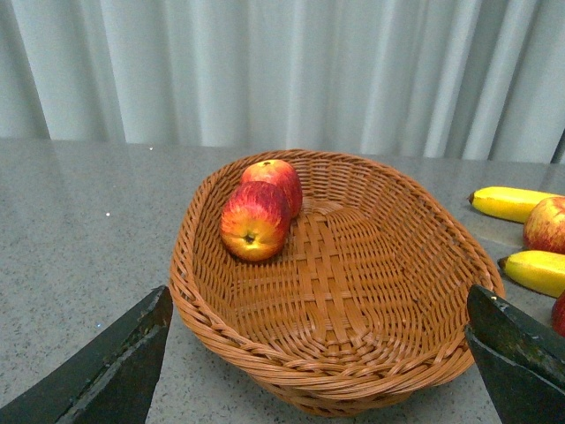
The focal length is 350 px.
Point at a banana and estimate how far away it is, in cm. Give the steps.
Pixel: (538, 269)
Edge pixels: (528, 288), (535, 250)
Size in the image = sqrt((535 - 528)^2 + (288 - 250)^2) = 39 px
True size ≈ 3.7 cm
Depth = focal length * true size / size in the image = 350 * 3.7 / 39 = 33.2 cm
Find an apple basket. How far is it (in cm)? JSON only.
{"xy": [344, 324], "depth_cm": 27.3}
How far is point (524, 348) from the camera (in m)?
0.077
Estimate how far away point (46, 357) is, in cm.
25.3
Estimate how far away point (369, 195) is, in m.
0.418
